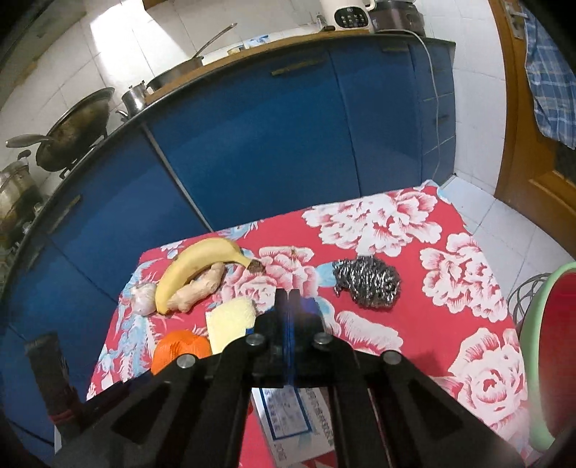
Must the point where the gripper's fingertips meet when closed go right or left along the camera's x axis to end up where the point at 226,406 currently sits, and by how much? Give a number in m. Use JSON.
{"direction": "left", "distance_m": 0.018}

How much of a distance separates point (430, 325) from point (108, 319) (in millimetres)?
796

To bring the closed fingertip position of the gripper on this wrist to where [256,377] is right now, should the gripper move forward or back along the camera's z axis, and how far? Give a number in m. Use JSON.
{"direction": "back", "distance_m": 0.063}

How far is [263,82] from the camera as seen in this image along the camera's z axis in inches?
15.54

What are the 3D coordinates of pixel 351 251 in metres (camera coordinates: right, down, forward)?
(0.072, 0.015, 0.238)

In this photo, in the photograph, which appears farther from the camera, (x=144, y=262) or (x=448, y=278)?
(x=144, y=262)

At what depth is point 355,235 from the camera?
0.829ft

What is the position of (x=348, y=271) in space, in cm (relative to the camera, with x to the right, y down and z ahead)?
(5.4, 2.9, 18.7)

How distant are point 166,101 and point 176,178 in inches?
6.82

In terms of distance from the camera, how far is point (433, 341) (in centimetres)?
14.0

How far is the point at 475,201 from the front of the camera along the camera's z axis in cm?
82.1

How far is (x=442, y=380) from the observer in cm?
11.4

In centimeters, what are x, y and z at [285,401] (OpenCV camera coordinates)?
(-0.1, 11.9, 13.0)

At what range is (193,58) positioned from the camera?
0.457 m

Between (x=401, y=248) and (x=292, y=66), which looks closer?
(x=401, y=248)

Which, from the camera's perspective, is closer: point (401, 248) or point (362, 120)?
point (401, 248)

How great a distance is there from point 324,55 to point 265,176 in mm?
356

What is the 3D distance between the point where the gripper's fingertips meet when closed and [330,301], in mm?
90

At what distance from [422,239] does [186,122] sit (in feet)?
1.505

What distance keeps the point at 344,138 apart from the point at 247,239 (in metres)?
0.436

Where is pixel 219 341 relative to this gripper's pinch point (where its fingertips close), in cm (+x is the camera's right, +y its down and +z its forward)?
(-6.5, 6.2, 6.0)

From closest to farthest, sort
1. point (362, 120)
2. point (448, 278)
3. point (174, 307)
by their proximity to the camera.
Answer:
1. point (448, 278)
2. point (174, 307)
3. point (362, 120)

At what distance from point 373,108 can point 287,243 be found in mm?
544

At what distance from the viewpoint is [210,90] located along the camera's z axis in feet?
1.179

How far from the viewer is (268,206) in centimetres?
57.6

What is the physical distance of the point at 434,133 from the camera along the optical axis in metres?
0.724

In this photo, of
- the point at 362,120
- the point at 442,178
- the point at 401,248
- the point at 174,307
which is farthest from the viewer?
the point at 442,178
